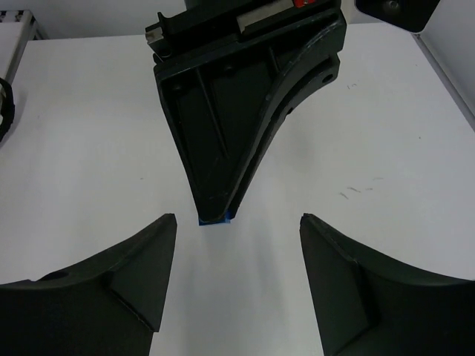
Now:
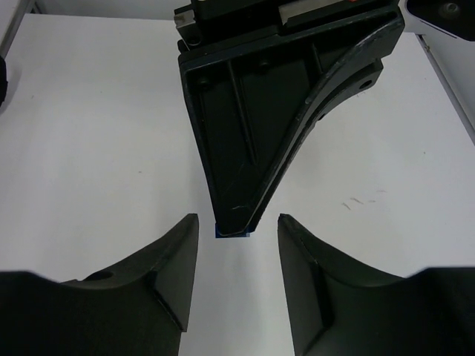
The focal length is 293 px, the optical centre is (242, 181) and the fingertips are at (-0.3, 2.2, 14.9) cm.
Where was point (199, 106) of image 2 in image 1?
[176, 110]
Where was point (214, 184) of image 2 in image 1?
[194, 178]
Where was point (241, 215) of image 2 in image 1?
[218, 203]
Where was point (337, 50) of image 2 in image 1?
[293, 50]
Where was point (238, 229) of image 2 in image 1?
[217, 216]
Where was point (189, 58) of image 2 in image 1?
[162, 68]
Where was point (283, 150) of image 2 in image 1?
[251, 143]
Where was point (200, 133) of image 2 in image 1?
[177, 133]
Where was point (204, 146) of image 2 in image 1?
[182, 144]
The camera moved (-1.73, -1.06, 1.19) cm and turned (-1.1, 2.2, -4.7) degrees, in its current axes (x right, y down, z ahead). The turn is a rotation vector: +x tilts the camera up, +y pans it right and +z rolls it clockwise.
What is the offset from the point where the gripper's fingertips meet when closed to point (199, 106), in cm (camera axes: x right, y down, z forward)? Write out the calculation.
Same point in image 1: (176, 110)
Lens distortion: small
Corrected for the turn = (176, 110) rotated by (1.1, -2.2, 4.7) degrees = (170, 98)
Disparity in x = 170 - 199 = -29 px
Pixels from centre = 170 - 242 = -72 px
Depth = (focal length × move right - pixels from centre × move ahead) / disparity = (293 × (-1.73) - (-72) × 1.19) / (-29) = (-506.89 - (-85.68)) / (-29) = -421.21 / (-29) = 14.5 cm
Right of the camera = (x - centre x) × depth / focal length = (199 - 242) × 14.5 / 293 = -2.1 cm
Down from the camera = (y - centre y) × depth / focal length = (106 - 181) × 14.5 / 293 = -3.7 cm
Offset = (right, down, depth) - fingertips = (-2.1, -3.7, 14.5) - (-0.3, 2.2, 14.9) = (-1.8, -5.9, -0.4) cm
Between the fingers? no
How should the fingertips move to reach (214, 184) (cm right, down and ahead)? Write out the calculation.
Same point in image 1: (194, 178)
Lens distortion: small
Corrected for the turn = (194, 178) rotated by (1.1, -2.2, 4.7) degrees = (183, 168)
Disparity in x = 183 - 214 = -31 px
Pixels from centre = 183 - 242 = -59 px
Depth = (focal length × move right - pixels from centre × move ahead) / disparity = (293 × (-1.73) - (-59) × 1.19) / (-31) = (-506.89 - (-70.21)) / (-31) = -436.68 / (-31) = 14.1 cm
Right of the camera = (x - centre x) × depth / focal length = (214 - 242) × 14.1 / 293 = -1.3 cm
Down from the camera = (y - centre y) × depth / focal length = (184 - 181) × 14.1 / 293 = 0.1 cm
Offset = (right, down, depth) - fingertips = (-1.3, 0.1, 14.1) - (-0.3, 2.2, 14.9) = (-1.0, -2.1, -0.8) cm
Between the fingers? no
